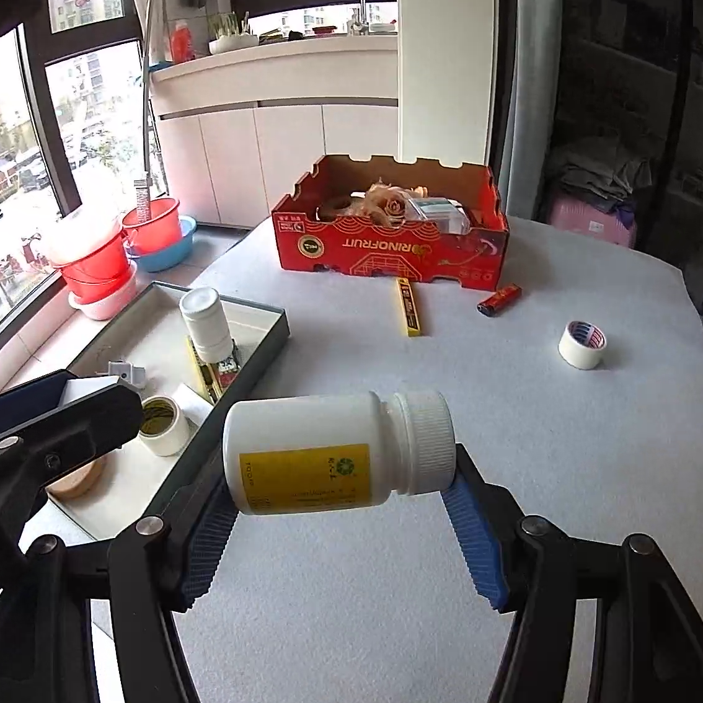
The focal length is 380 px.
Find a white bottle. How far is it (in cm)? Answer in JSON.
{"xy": [320, 452], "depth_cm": 9.4}
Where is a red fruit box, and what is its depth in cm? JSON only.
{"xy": [351, 245], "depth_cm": 45.9}
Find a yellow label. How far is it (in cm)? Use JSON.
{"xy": [302, 480], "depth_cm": 9.3}
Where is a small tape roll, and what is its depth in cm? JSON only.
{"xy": [578, 331], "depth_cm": 38.1}
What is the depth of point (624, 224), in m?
0.83
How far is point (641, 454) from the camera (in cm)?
27.8
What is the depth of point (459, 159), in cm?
95.6
